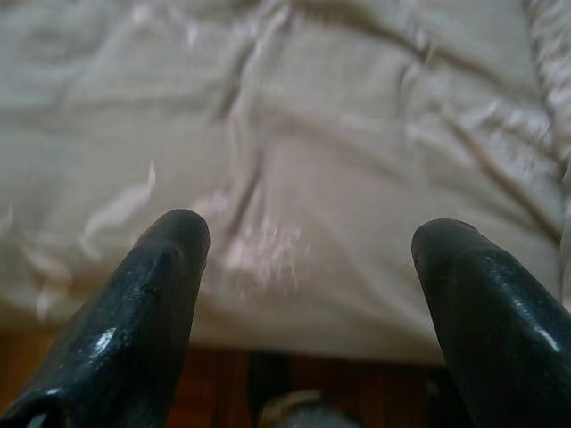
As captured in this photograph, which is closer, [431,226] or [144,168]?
[431,226]

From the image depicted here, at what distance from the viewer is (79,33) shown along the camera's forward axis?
12.34 inches

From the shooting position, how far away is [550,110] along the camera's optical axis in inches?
11.46

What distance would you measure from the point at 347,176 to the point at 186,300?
223 mm

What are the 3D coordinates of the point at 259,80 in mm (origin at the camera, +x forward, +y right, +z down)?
(310, -22, -115)

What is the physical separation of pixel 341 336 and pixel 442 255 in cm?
20.2

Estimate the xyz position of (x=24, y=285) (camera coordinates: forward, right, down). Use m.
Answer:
(0.265, -0.193, 0.055)

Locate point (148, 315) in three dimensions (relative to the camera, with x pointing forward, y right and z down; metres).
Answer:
(0.061, -0.023, 0.018)

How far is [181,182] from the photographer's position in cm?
28.1

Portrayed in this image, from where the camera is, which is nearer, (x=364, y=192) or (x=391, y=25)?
(x=364, y=192)

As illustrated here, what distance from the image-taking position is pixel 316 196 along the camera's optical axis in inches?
11.08

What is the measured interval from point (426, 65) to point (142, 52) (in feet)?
0.84

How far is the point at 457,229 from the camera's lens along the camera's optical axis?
90 millimetres

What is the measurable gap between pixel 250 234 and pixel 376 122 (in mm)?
143

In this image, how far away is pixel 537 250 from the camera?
0.900ft

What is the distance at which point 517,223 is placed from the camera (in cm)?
28.0

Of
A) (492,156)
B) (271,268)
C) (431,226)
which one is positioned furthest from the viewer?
(492,156)

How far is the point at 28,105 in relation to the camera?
291 millimetres

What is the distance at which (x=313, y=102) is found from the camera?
0.31 metres

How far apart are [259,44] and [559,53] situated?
25.4cm

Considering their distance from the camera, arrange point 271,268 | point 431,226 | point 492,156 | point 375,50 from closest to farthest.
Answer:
1. point 431,226
2. point 271,268
3. point 492,156
4. point 375,50

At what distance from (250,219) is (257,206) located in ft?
0.04
